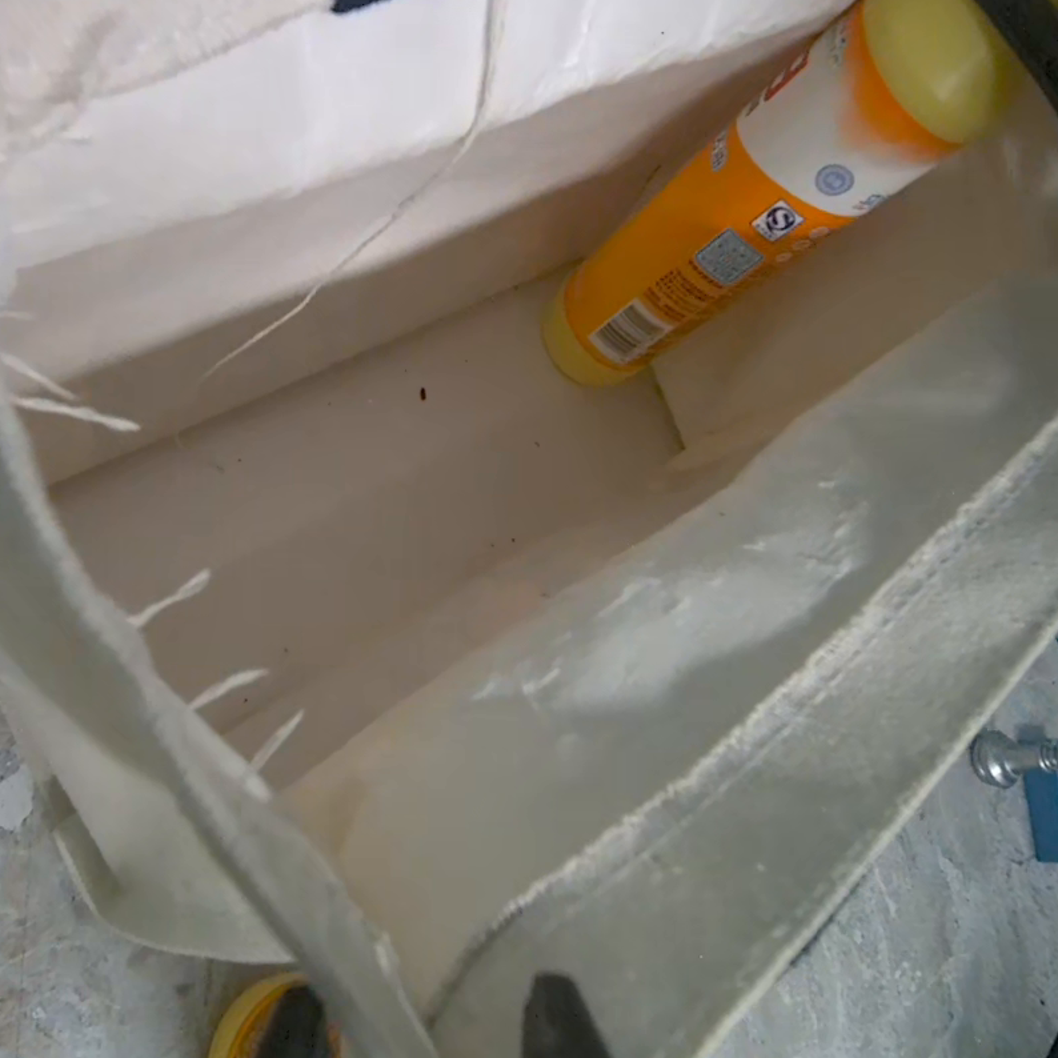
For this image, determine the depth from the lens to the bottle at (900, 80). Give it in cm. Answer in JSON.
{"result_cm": 24.7}
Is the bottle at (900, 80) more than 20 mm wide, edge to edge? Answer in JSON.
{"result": true}
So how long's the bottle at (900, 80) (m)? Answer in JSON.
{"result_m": 0.205}
